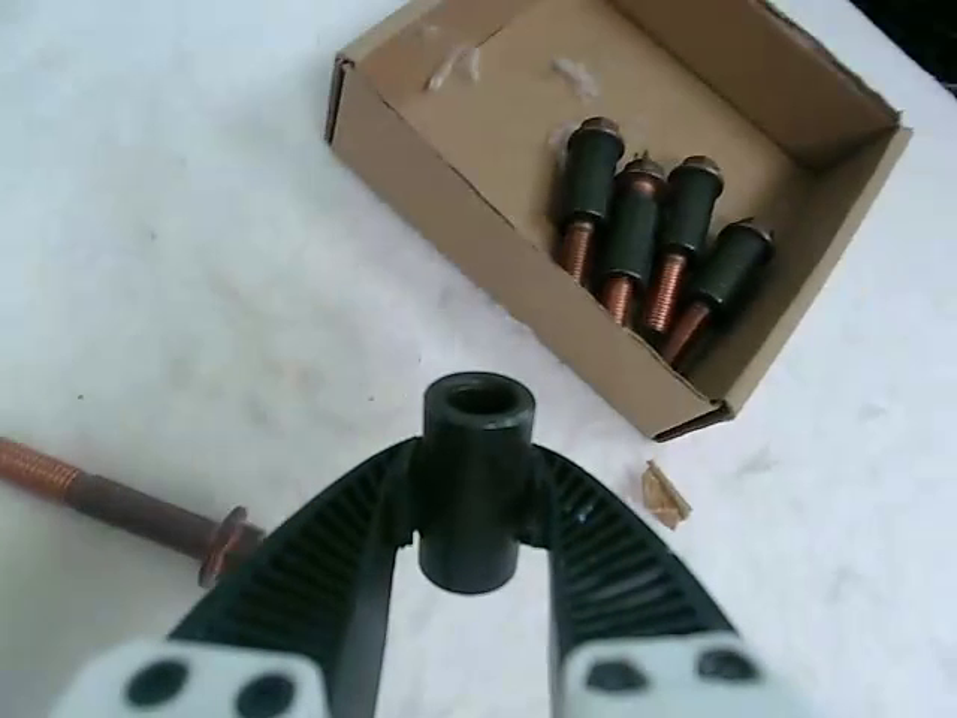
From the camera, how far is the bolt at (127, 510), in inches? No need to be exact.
about 7 inches
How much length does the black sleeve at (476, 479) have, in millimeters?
about 43 millimeters
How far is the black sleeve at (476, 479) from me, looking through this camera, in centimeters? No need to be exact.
about 12 centimeters
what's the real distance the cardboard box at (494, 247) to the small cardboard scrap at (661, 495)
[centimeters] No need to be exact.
about 10 centimeters
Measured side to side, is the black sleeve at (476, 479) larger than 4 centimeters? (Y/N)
N
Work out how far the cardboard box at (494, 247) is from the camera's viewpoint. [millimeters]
about 224 millimeters
